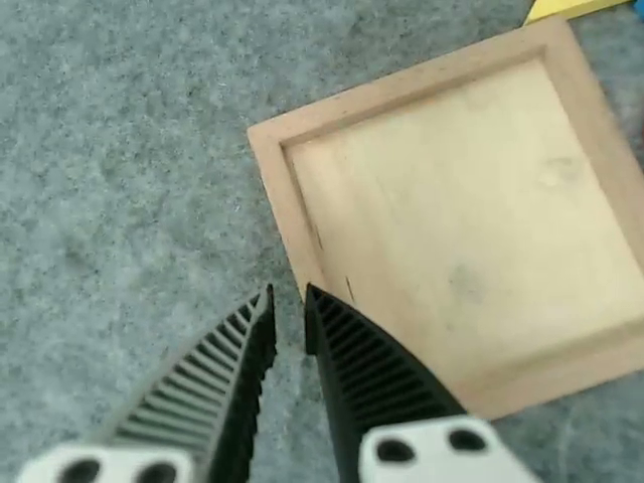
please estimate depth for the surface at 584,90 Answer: about 15.8 cm
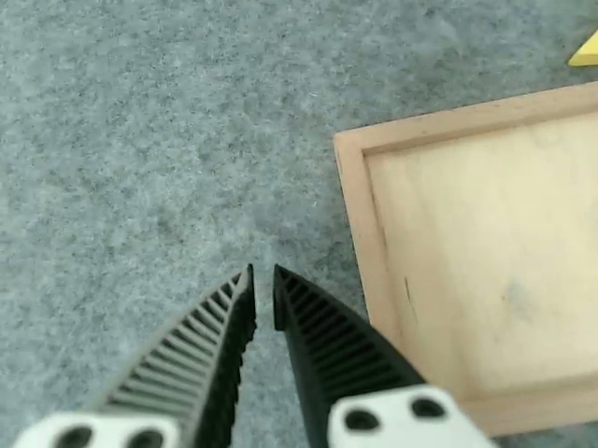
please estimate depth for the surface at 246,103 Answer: about 19.6 cm
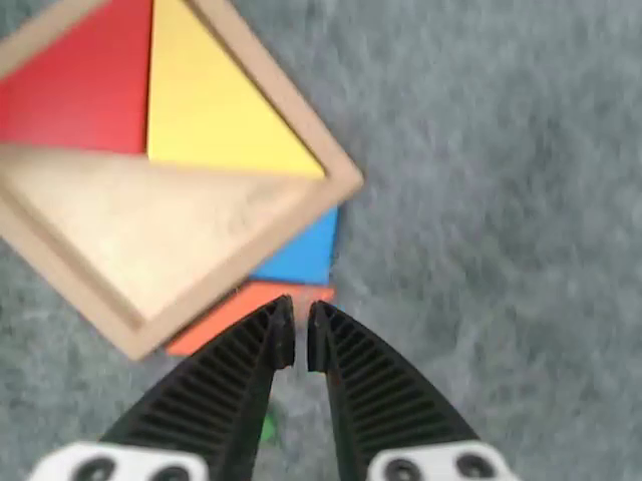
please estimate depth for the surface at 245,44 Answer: about 17.2 cm
